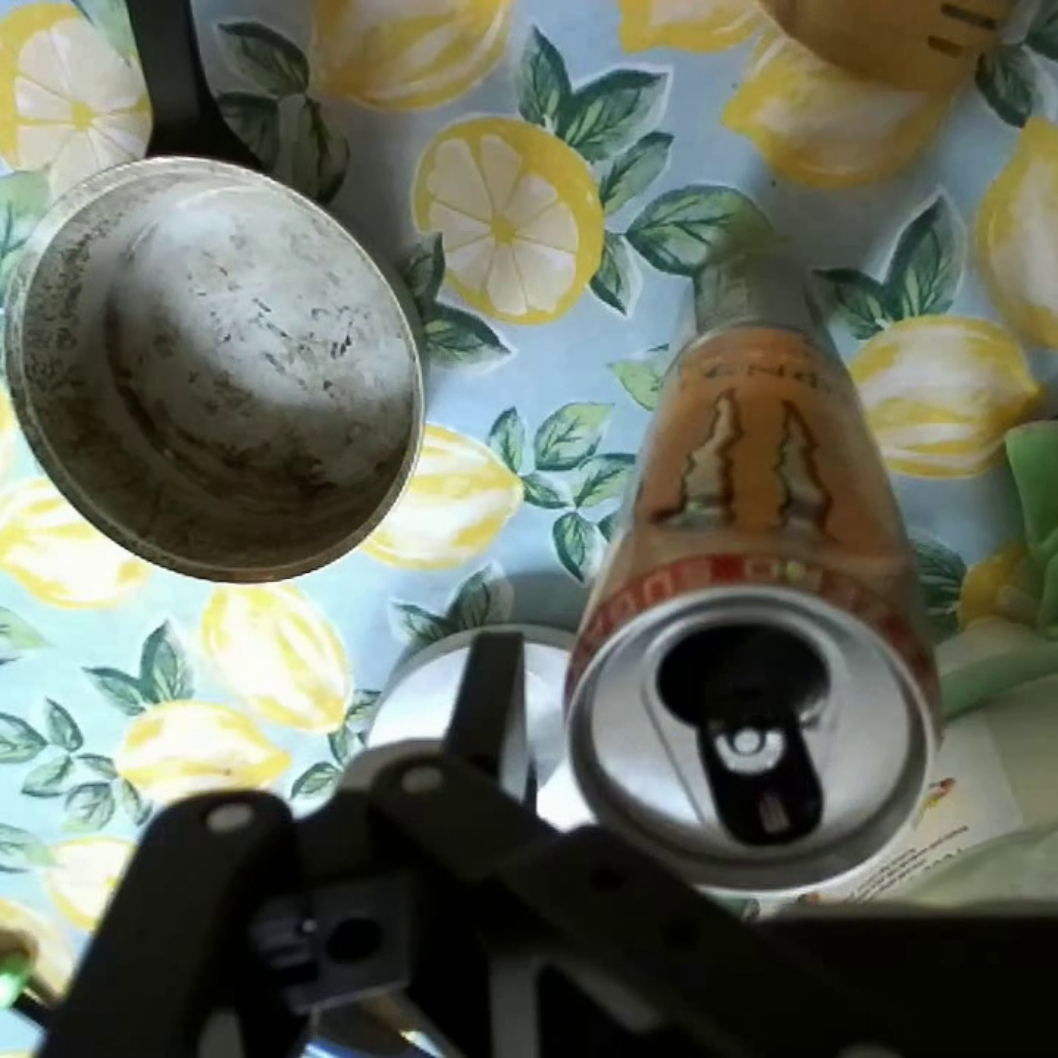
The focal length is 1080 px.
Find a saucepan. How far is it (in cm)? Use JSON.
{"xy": [209, 321], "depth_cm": 45.5}
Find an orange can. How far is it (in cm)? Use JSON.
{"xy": [751, 681], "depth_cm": 17.2}
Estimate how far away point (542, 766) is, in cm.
49.7
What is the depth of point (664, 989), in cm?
7.8
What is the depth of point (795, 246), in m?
0.424
